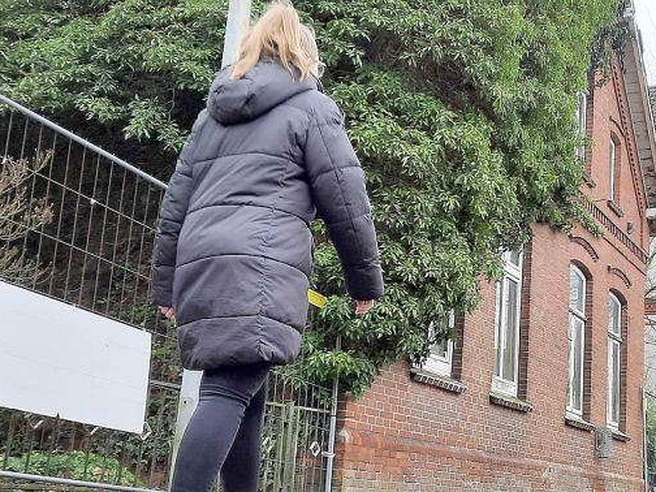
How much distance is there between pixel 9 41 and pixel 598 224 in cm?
894

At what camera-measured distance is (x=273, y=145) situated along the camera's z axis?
3.29 m

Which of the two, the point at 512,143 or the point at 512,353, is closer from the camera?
the point at 512,143

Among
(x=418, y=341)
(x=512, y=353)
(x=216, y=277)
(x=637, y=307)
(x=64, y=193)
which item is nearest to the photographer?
(x=216, y=277)

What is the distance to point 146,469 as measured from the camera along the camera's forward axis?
7.05m

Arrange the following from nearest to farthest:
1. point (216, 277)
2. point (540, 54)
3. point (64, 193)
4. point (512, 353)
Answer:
point (216, 277) < point (64, 193) < point (540, 54) < point (512, 353)

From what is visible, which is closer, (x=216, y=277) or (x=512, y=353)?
(x=216, y=277)

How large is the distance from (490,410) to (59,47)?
649 centimetres

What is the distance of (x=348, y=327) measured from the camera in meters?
8.43

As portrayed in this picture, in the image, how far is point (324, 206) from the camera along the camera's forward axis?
330 cm

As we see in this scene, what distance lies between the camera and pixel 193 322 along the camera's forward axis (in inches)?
126

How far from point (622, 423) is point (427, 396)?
811 centimetres

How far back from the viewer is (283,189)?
3.27 m

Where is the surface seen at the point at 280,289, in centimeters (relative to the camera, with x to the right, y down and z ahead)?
(-16, 15, 316)

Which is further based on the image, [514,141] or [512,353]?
[512,353]

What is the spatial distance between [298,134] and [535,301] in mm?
10266

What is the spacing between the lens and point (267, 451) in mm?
7934

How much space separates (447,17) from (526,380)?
5542mm

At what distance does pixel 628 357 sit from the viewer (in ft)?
55.8

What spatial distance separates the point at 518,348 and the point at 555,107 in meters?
3.76

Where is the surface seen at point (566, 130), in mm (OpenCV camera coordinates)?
(2892, -1397, 10969)

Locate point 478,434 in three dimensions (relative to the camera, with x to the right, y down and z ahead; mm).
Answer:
(1835, 2297, 10999)

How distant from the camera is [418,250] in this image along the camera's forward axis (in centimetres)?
871
